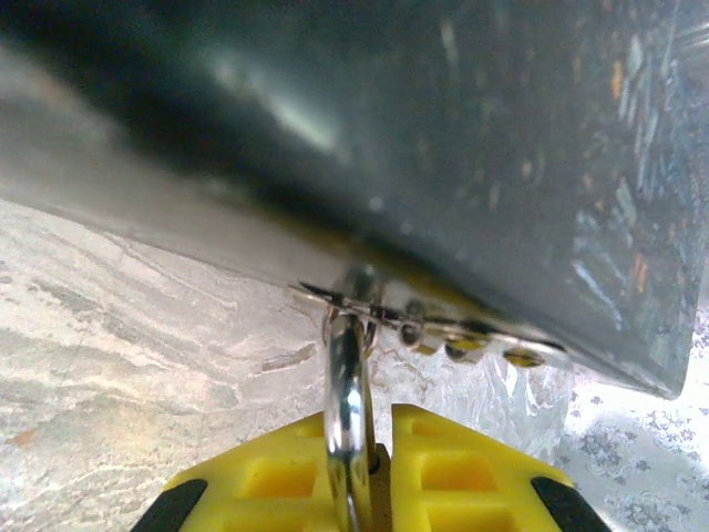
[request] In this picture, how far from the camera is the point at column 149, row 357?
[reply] approximately 0.115 metres
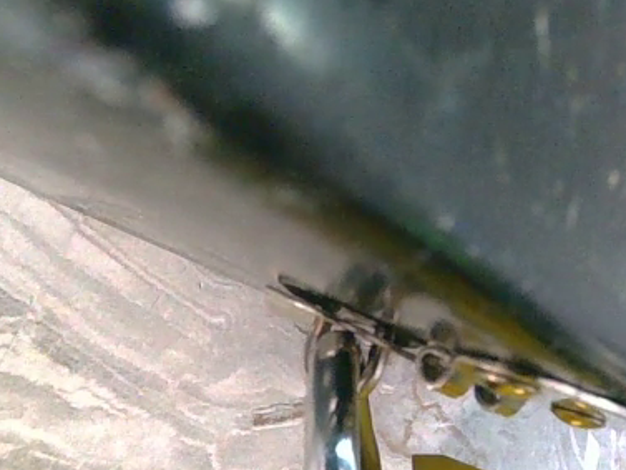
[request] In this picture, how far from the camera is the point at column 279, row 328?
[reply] approximately 0.144 metres
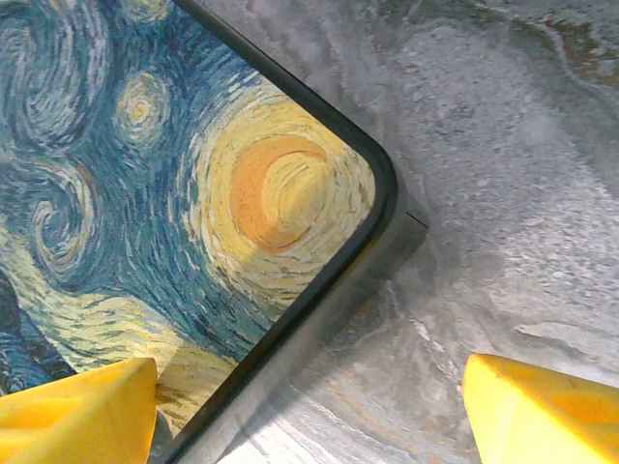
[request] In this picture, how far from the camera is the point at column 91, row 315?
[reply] approximately 0.105 metres
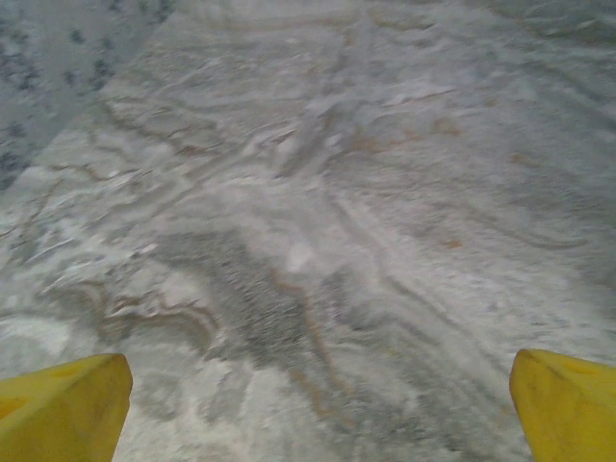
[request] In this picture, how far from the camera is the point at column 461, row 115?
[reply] approximately 0.208 metres
